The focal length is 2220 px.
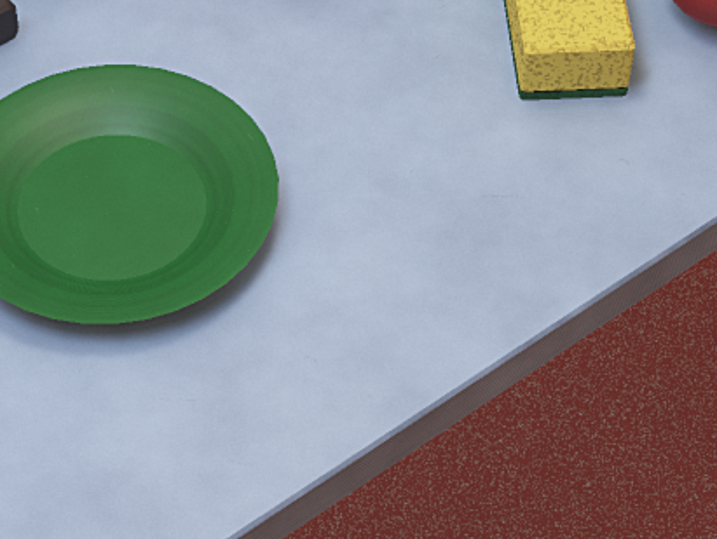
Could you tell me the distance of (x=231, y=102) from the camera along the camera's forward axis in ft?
3.73

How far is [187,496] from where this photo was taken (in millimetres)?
1013

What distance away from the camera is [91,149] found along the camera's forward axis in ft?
3.72

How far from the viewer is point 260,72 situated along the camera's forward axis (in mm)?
1174
